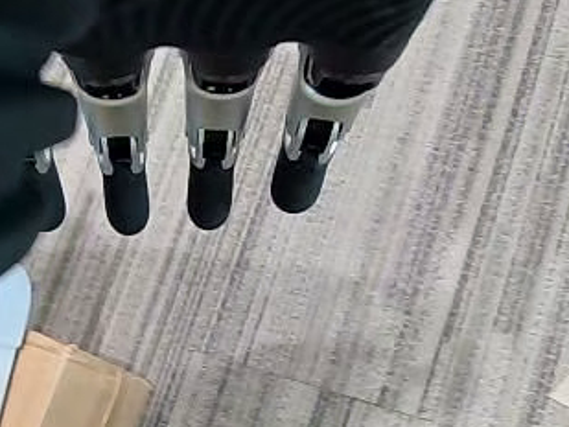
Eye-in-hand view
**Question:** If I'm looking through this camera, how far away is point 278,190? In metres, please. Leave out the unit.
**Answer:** 0.187

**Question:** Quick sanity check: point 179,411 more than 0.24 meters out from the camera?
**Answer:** yes

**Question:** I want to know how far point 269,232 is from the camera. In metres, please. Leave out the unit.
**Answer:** 0.633

